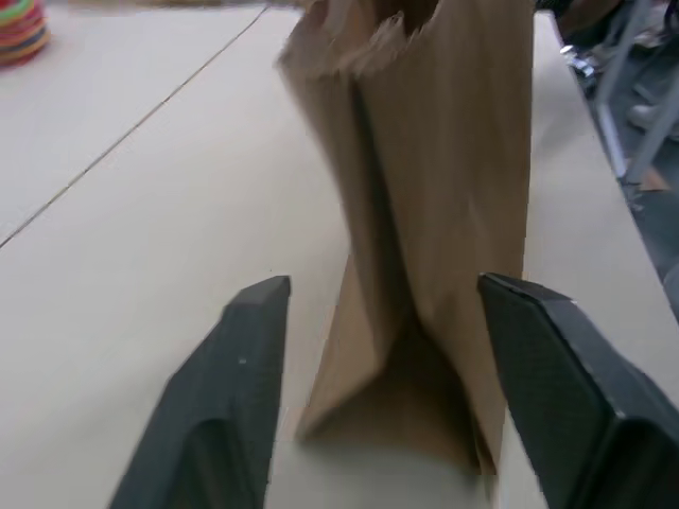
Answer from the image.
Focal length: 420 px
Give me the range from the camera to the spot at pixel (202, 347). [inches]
It's roughly 2.8in from the lens.
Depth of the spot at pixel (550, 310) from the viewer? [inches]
2.9in or so.
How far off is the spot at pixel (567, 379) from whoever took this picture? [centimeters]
I'd estimate 6.4cm.
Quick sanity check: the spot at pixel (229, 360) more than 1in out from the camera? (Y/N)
Y
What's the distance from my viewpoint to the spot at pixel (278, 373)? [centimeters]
Depth: 8.2cm.
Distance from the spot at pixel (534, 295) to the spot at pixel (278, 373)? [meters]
They're about 0.051m apart.
